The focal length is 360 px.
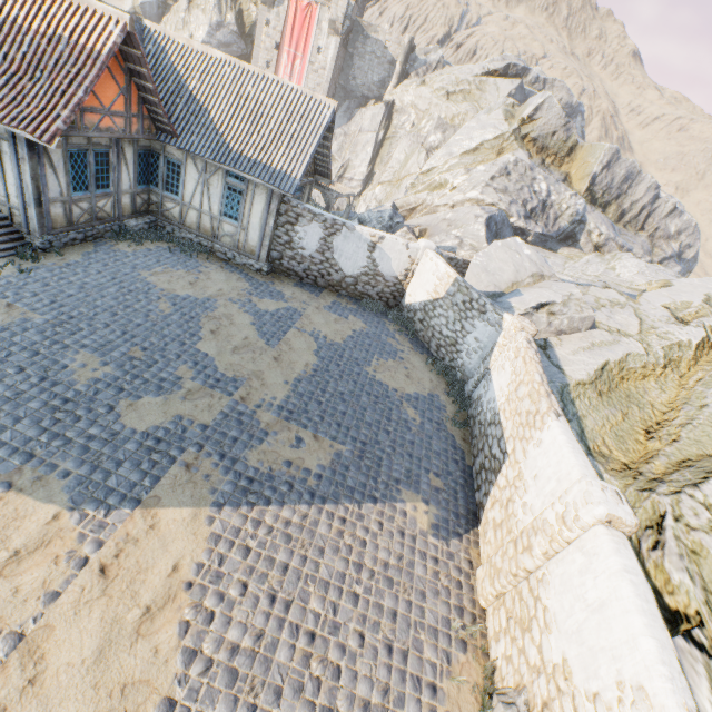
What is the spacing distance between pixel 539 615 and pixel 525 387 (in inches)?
187

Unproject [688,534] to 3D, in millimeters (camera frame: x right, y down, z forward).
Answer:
(5706, 3068, 6117)

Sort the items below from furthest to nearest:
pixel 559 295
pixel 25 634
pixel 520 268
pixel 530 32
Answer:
pixel 530 32 > pixel 520 268 > pixel 559 295 > pixel 25 634

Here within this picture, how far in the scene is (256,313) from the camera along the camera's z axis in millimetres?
12039

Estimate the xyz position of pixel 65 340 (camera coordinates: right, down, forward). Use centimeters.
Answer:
(-677, -35, 828)

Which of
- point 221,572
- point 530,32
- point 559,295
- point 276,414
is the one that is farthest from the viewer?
point 530,32

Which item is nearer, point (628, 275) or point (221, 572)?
point (221, 572)

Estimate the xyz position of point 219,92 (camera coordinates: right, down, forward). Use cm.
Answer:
(-490, -945, 1279)

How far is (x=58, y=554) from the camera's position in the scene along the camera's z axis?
16.8ft

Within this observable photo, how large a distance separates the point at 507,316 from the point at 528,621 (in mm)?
8134

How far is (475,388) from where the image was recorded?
38.6 ft

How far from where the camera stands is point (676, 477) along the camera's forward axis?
24.4 feet

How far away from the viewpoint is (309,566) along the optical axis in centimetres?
617

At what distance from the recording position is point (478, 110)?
33688 mm

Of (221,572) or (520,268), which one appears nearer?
(221,572)

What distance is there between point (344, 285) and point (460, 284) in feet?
16.3

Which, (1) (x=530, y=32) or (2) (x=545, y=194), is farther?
(1) (x=530, y=32)

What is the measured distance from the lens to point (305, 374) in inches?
407

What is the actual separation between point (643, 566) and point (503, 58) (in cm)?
5278

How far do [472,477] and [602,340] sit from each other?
693 cm

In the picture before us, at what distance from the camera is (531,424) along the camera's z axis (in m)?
7.76

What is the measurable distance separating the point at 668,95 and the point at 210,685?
117395 mm

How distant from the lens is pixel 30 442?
6230 mm
